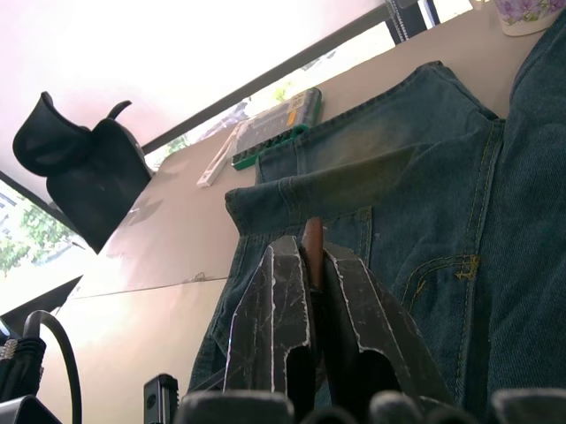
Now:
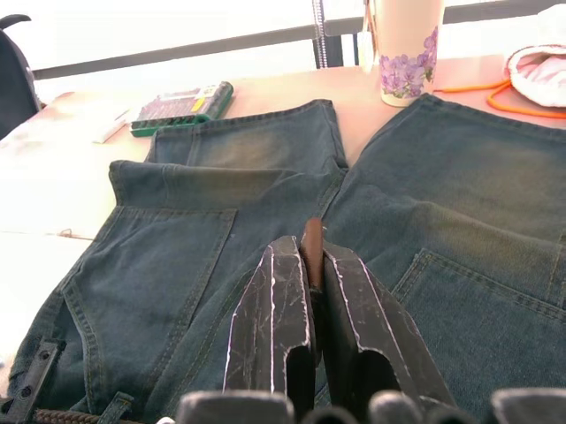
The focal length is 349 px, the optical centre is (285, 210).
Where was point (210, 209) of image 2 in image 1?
[341, 214]
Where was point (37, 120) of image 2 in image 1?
[152, 185]
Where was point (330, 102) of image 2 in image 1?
[438, 62]
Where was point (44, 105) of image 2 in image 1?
[155, 172]
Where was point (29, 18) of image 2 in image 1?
[131, 102]
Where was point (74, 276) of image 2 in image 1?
[219, 317]
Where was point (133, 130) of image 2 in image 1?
[235, 164]
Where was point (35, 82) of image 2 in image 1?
[146, 156]
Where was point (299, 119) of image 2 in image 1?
[408, 93]
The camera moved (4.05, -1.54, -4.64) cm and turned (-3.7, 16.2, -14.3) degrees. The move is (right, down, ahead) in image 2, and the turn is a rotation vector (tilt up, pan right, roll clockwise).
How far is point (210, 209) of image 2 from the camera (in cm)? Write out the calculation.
Match in image 1: (341, 214)
Lens distortion: small
Corrected for the turn = (341, 214) rotated by (3.7, -16.2, 14.3) degrees = (243, 193)
Parallax in x = 243 - 210 = 33 px
Pixels from centre = 243 - 285 = -42 px
Depth = (focal length * move right - pixels from centre * move ahead) / parallax = (349 * 4.05 - (-42) * (-4.64)) / 33 = (1413.45 - 194.88) / 33 = 1218.57 / 33 = 36.9 cm
